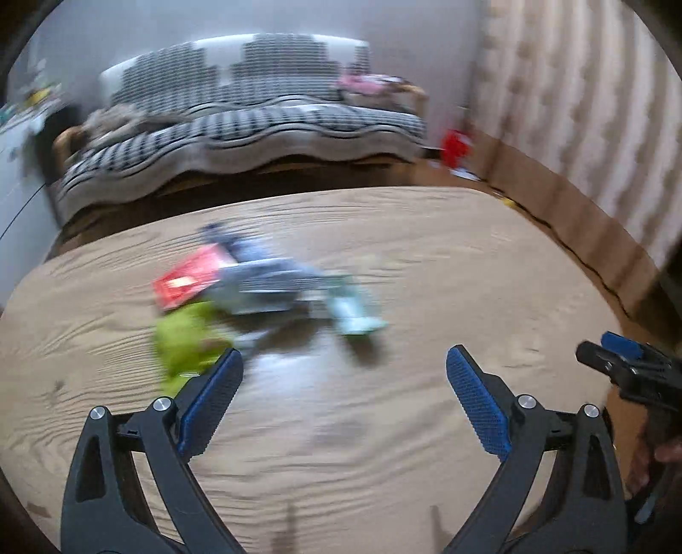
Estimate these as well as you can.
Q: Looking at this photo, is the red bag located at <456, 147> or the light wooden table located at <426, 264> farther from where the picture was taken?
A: The red bag.
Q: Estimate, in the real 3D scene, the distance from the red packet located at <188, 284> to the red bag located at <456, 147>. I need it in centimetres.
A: 238.6 cm.
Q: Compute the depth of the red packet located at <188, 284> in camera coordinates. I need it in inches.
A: 9.5 in.
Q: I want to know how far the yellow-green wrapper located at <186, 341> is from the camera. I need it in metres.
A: 0.175 m.
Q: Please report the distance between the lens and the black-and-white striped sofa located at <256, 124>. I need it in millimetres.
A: 801 mm.
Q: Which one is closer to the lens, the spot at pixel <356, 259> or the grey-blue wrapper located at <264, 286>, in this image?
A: The grey-blue wrapper located at <264, 286>.
